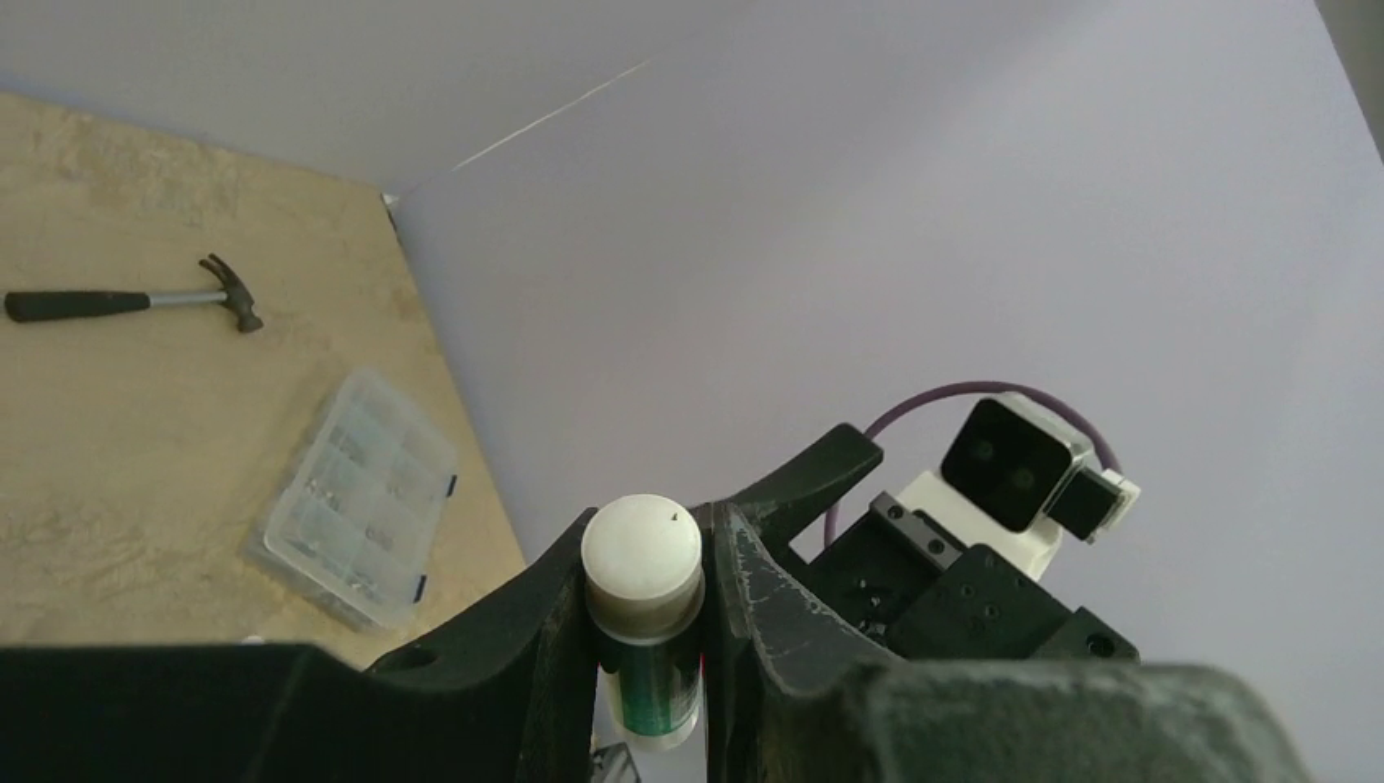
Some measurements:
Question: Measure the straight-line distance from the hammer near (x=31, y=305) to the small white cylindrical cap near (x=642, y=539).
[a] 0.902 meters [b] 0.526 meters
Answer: b

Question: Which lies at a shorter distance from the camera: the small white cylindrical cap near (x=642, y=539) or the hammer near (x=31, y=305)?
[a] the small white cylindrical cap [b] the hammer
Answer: a

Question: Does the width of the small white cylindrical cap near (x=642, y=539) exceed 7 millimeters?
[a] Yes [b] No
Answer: a

